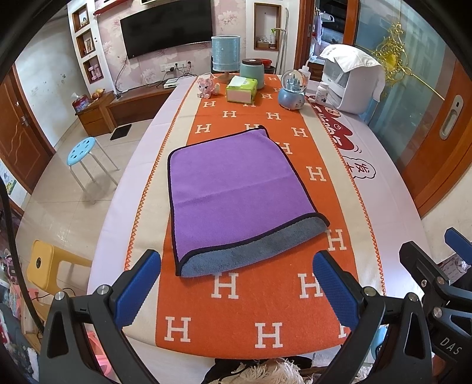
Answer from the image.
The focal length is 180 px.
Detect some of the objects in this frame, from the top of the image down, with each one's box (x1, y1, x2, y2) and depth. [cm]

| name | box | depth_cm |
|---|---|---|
| light blue cylindrical container | [212, 35, 241, 72] | 61.0 |
| green canister | [240, 59, 264, 90] | 60.9 |
| blue snow globe | [278, 69, 309, 110] | 55.4 |
| orange table runner | [125, 76, 382, 359] | 25.9 |
| pink toy figurine | [198, 76, 220, 99] | 62.4 |
| white plastic bottle | [315, 82, 329, 105] | 58.4 |
| purple towel | [168, 126, 329, 277] | 37.3 |

